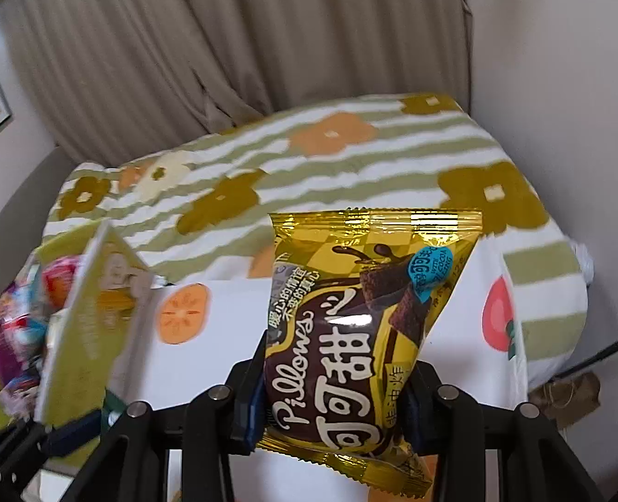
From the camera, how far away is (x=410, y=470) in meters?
0.076

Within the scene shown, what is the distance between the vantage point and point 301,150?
838mm

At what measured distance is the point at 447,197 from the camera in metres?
0.557

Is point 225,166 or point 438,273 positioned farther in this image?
point 225,166

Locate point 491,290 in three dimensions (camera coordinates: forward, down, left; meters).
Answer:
(0.222, 0.035, -0.169)

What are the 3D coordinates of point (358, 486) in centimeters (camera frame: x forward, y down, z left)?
(16.0, 18.1, -3.4)

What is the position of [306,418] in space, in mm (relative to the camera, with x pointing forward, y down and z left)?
(71, 47, 2)

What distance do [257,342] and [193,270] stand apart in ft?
1.366

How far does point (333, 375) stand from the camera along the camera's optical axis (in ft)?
0.233

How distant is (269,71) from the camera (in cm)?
103.6

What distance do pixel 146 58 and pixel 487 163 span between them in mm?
1368

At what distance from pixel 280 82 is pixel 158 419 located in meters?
1.280

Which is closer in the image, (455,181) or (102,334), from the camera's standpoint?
(102,334)

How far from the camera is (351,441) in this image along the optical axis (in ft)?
0.221

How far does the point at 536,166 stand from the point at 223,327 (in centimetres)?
92.3

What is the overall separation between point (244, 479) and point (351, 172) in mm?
691

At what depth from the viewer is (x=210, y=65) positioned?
36.49 inches

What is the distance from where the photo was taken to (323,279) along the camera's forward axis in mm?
87

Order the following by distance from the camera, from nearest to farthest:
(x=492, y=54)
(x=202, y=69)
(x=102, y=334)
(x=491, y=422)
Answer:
(x=491, y=422) → (x=102, y=334) → (x=492, y=54) → (x=202, y=69)

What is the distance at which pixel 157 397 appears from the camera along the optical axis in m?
0.250

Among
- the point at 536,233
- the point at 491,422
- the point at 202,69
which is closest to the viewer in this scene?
the point at 491,422

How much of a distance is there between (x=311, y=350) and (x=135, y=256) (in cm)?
34.2

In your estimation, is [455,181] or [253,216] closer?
[455,181]
